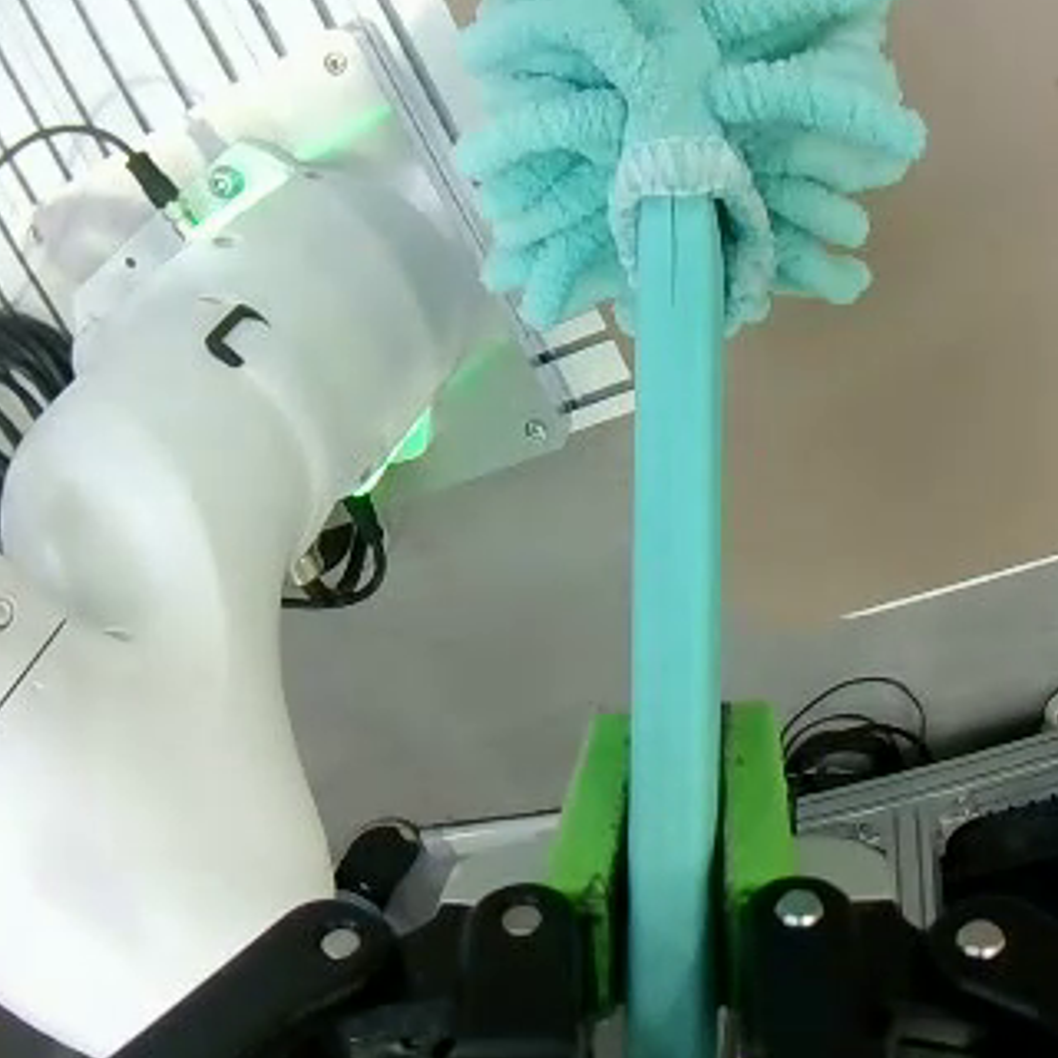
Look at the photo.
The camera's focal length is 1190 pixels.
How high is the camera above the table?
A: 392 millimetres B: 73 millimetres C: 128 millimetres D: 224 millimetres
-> A
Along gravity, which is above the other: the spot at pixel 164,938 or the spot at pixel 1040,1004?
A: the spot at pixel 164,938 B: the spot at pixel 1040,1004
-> B
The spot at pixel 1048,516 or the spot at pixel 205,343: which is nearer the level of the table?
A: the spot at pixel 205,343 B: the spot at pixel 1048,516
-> B
